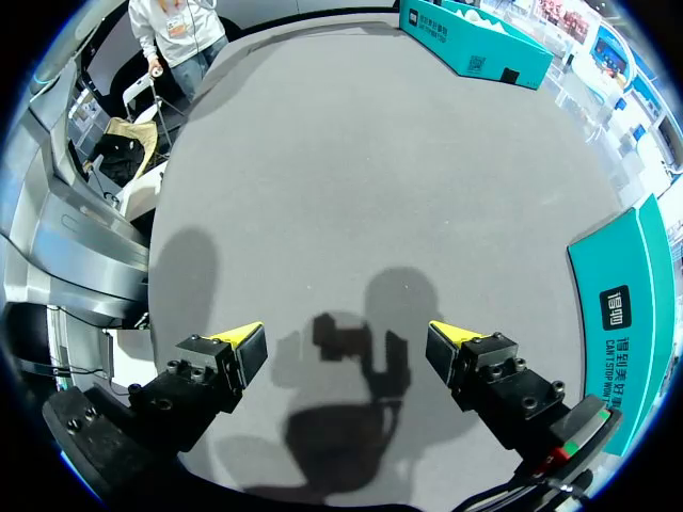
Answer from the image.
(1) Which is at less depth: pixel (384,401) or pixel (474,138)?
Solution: pixel (384,401)
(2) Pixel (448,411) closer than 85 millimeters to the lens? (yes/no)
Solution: no
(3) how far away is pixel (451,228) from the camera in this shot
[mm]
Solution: 235 millimeters
